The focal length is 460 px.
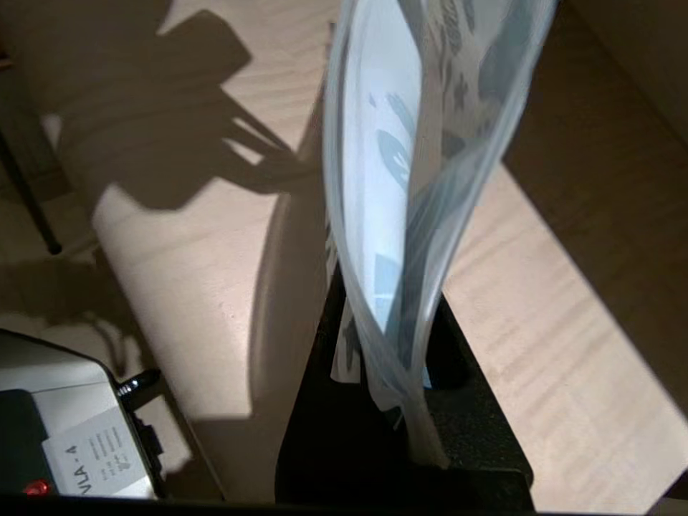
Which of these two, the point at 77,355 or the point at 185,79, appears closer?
the point at 185,79

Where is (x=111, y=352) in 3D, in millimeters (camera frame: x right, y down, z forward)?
(-455, 186, 898)

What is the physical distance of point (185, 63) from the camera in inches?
9.73

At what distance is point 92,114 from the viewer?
0.23 metres

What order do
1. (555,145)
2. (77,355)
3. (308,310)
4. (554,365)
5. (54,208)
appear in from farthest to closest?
(54,208) > (77,355) > (555,145) > (554,365) > (308,310)

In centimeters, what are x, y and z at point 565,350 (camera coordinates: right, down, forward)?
(11.7, 4.9, 24.2)

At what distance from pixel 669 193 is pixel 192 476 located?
34.51 inches

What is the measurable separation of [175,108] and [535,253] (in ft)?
0.69

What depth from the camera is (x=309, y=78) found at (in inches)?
10.39

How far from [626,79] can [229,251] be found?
0.32 metres

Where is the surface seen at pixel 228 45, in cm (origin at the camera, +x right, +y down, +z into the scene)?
(-6.5, -11.9, 25.8)

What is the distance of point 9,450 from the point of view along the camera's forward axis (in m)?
0.59

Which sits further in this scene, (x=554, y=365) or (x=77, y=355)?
(x=77, y=355)

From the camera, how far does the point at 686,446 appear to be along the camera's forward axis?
239 millimetres

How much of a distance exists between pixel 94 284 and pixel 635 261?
951mm

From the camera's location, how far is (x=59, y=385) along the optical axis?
626 mm

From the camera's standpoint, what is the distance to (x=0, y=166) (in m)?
0.98

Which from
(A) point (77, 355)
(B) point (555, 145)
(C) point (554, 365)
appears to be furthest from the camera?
(A) point (77, 355)

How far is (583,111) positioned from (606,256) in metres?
0.11

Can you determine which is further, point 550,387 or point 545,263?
point 545,263

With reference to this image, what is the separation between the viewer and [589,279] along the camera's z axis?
0.26m

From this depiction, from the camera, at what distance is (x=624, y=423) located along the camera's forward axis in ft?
0.77

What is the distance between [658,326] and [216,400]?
245 millimetres
